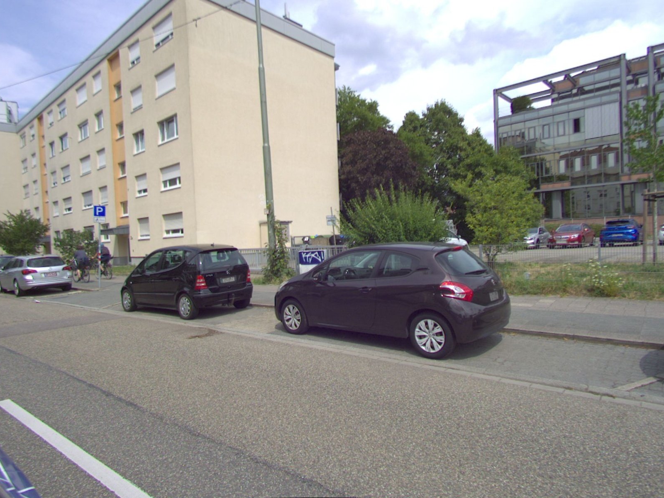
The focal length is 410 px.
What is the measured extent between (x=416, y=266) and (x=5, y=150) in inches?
2231

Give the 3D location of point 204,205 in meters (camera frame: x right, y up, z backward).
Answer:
(-7.15, 2.39, -22.97)

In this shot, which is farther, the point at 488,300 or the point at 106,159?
the point at 106,159

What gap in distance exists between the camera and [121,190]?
2943cm

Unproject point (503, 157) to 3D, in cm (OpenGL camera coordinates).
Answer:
(1533, 795, -3744)

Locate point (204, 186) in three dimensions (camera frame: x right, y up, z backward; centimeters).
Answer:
(-716, 343, -2301)

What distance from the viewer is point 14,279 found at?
50.5 feet

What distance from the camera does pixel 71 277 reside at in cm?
1580

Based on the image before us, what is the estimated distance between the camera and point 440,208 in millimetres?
14519

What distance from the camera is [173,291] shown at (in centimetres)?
897

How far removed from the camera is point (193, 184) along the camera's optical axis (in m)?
22.5

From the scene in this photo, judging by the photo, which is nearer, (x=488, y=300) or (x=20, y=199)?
(x=488, y=300)

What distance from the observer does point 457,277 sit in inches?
206

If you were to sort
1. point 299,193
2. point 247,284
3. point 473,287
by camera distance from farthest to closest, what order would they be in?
point 299,193, point 247,284, point 473,287

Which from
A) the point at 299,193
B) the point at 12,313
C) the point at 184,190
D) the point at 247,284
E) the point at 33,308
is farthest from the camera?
the point at 299,193

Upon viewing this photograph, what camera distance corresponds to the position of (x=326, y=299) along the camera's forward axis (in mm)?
6377

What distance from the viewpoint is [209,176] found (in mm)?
23242

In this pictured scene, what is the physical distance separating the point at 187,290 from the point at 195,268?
0.73m

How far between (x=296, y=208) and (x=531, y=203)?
17791mm

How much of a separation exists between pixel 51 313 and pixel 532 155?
46.4 metres

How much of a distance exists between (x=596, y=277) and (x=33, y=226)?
133 ft

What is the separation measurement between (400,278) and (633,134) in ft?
28.8

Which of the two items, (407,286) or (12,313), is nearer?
(407,286)
